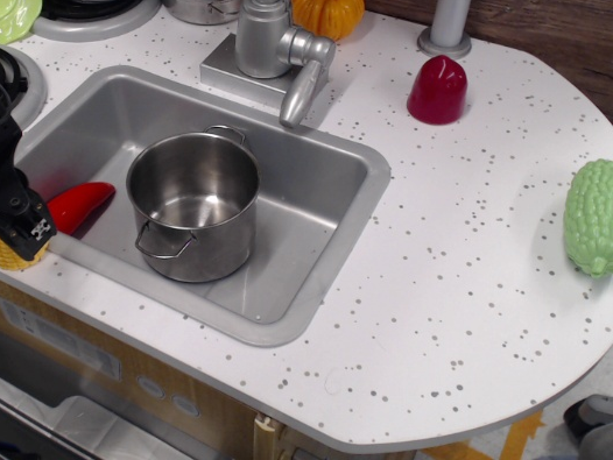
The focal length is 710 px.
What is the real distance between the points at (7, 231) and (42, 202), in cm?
2.5
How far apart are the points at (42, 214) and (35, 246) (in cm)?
4.2
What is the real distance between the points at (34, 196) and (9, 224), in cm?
1.9
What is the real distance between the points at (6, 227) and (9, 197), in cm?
1.9
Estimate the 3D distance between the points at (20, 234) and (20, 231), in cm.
0.2
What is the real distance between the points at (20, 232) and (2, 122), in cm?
5.9
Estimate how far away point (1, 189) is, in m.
0.367
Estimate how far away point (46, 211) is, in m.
0.390
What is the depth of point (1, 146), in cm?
38.0
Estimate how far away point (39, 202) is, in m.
0.382
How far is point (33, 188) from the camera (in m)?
0.382
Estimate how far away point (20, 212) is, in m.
0.360
